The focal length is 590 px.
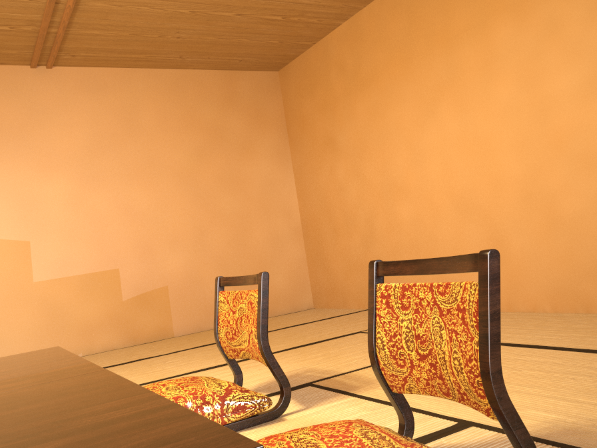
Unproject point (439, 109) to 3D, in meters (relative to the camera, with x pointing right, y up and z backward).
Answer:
(1.01, 0.82, -4.27)

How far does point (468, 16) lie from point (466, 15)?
2 centimetres

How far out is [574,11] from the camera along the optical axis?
3.32 meters

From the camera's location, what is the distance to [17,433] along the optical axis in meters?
1.03

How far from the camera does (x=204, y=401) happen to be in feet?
6.69

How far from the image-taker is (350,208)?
5.35m

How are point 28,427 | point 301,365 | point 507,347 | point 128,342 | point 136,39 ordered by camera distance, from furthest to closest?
point 128,342 > point 136,39 > point 301,365 > point 507,347 > point 28,427

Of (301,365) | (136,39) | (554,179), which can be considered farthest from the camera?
(136,39)

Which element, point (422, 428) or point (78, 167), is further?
point (78, 167)

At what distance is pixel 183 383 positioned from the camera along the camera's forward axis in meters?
2.27

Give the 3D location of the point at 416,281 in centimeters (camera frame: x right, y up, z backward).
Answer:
(93, -45, -468)

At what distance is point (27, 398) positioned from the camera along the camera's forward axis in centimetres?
136

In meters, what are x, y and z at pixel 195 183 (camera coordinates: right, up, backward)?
(-0.98, 0.38, -5.63)

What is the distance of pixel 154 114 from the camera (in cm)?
551

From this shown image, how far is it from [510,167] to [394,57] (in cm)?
139

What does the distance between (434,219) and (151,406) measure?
3.61m

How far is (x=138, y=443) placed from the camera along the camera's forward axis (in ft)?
2.82

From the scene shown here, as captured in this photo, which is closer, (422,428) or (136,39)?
(422,428)

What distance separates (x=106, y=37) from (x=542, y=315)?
12.4 feet

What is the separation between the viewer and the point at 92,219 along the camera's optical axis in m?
5.12

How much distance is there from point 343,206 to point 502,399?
4.28 m

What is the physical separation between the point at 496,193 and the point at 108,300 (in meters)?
3.30

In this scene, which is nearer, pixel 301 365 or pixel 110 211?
pixel 301 365
